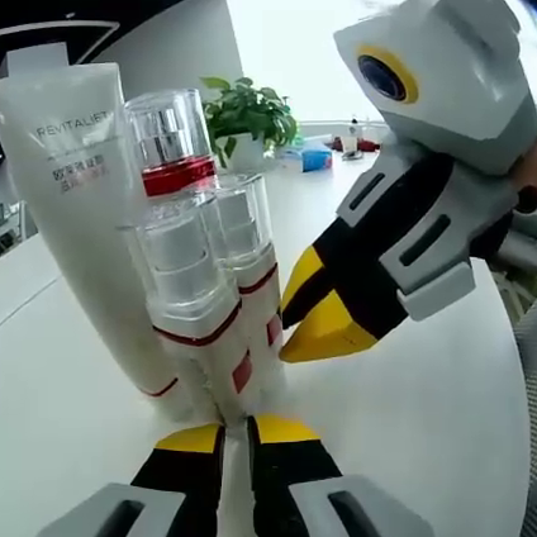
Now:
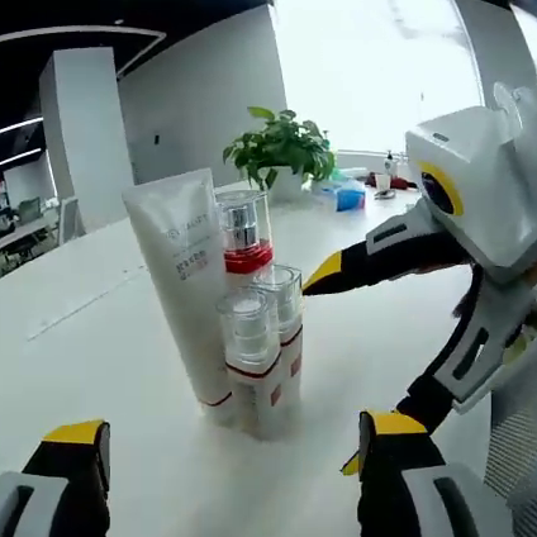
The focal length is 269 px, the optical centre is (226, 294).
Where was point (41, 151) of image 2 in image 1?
[2, 157]
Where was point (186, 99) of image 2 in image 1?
[142, 86]
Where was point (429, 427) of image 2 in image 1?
moved
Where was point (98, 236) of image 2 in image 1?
hidden
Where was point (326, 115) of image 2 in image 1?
[285, 89]
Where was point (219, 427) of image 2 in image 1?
[176, 424]
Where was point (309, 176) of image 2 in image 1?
[271, 143]
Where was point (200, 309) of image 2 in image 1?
[102, 243]
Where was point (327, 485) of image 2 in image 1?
hidden
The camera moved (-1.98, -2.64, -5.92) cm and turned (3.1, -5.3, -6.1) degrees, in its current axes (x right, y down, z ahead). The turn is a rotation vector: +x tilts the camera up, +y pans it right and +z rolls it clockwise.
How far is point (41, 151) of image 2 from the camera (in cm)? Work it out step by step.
In image 1: (2, 157)
Lens distortion: too large to triangulate
Depth ≈ 380.1 cm
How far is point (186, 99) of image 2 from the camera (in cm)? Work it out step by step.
In image 1: (142, 86)
Lens distortion: too large to triangulate
Depth ≈ 246.3 cm
